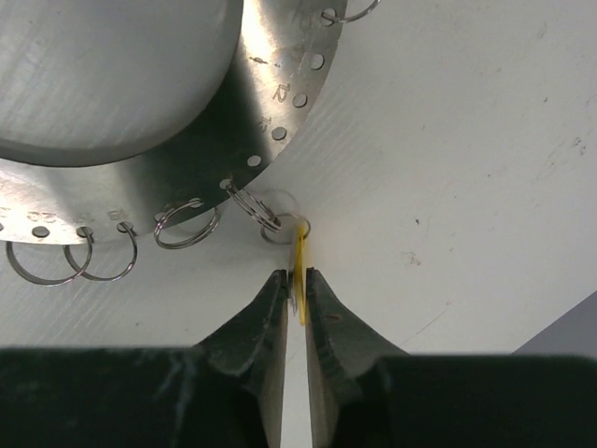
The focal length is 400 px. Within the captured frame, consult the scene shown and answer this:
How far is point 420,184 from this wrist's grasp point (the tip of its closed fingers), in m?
0.067

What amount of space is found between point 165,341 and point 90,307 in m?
0.038

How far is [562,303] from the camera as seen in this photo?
0.309 meters

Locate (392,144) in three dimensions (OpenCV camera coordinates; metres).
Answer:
(0.035, -0.030, 0.152)

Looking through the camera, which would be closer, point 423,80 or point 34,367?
point 34,367

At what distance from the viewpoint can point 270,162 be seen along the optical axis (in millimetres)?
137

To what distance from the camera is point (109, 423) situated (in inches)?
1.17

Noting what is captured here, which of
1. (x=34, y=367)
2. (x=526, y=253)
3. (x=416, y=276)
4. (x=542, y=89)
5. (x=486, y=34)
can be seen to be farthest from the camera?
(x=526, y=253)

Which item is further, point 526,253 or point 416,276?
point 526,253

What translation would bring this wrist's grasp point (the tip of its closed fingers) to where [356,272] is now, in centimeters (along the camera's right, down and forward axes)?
(2.9, 0.4, 4.3)

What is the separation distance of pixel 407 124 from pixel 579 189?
13.4 centimetres

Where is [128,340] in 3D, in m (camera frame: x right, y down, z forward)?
(-0.071, 0.048, 0.166)

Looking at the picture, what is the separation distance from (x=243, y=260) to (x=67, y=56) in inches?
3.60

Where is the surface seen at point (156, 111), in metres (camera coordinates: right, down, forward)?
(-0.040, -0.032, 0.114)

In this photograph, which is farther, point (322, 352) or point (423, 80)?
point (423, 80)

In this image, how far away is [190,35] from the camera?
0.346 ft

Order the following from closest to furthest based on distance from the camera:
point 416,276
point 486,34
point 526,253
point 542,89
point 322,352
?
point 322,352 < point 486,34 < point 542,89 < point 416,276 < point 526,253

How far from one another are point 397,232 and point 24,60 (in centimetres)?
14.9

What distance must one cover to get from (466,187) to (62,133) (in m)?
0.159

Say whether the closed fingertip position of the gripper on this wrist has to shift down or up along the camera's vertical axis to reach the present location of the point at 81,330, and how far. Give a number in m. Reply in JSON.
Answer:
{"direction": "down", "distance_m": 0.022}

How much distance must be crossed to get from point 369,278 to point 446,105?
0.292ft

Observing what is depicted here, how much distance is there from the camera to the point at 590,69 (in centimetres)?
16.4

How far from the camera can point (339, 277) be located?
190mm

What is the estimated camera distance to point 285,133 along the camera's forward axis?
0.435 feet

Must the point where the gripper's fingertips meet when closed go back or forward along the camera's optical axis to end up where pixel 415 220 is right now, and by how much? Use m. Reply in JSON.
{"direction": "forward", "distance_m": 0.035}

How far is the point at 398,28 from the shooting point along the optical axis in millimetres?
124

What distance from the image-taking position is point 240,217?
0.484ft
